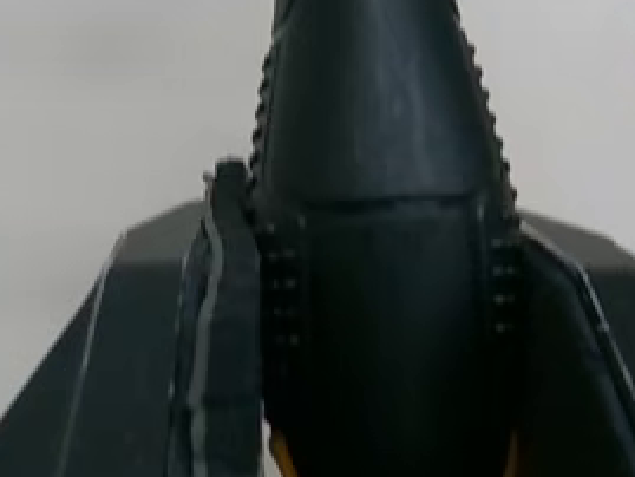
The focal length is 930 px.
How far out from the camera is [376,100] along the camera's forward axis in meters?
0.08

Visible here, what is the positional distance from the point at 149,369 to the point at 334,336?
20 mm

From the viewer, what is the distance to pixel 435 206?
3.10 inches

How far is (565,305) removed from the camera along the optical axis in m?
0.07

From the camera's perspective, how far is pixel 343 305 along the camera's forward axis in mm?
79

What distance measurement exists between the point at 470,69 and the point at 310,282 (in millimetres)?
27

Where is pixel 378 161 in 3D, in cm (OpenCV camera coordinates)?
(0.5, -0.7, 8.0)

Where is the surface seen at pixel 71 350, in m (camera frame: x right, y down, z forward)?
(-0.017, 0.008, 0.065)

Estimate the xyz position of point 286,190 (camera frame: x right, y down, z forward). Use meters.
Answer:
(-0.003, -0.004, 0.083)

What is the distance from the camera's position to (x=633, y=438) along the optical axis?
62 mm

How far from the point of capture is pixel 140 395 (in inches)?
2.42

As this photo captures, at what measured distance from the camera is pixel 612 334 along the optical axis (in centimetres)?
6.7

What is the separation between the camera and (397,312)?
0.08 meters

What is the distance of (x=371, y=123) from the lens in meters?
0.08

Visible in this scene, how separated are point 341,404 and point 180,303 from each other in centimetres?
1.9
